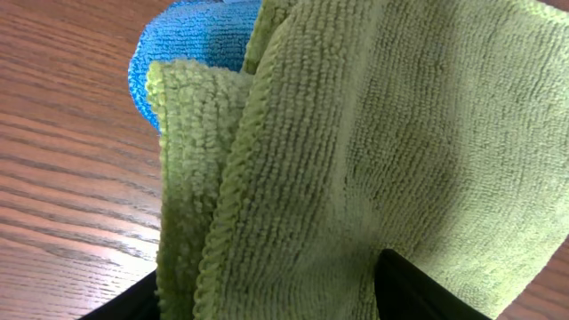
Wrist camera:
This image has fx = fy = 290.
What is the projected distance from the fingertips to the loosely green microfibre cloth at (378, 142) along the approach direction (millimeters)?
12

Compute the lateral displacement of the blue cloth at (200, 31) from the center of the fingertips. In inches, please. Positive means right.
-1.1

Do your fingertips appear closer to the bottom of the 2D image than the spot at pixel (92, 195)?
yes

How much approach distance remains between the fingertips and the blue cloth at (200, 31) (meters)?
0.038

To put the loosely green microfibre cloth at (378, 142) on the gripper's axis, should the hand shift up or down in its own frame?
up

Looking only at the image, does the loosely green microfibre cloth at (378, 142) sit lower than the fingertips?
no

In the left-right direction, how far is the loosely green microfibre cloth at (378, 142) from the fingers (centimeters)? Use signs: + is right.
+2.9

